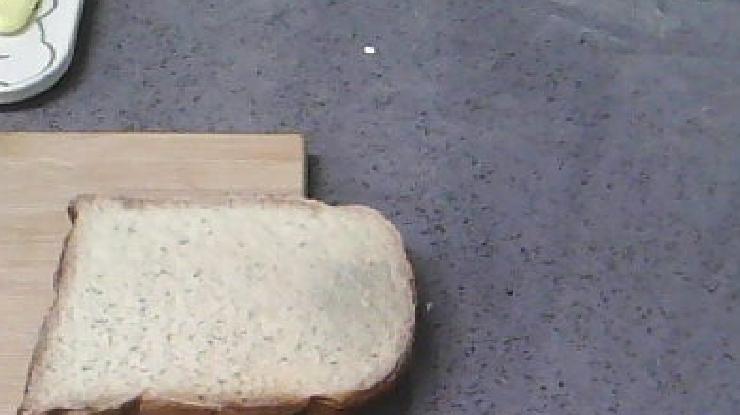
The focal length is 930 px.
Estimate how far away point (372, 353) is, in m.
0.33
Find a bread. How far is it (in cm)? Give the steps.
Location: (233, 317)
Endpoints: (46, 320), (414, 320)
Size in the image = 414 − 46 = 368 px
True size ≈ 13.5 cm
Depth = focal length × true size / size in the image = 930 × 13.5 / 368 = 34.1 cm
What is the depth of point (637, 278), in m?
0.40
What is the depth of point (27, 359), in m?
0.35
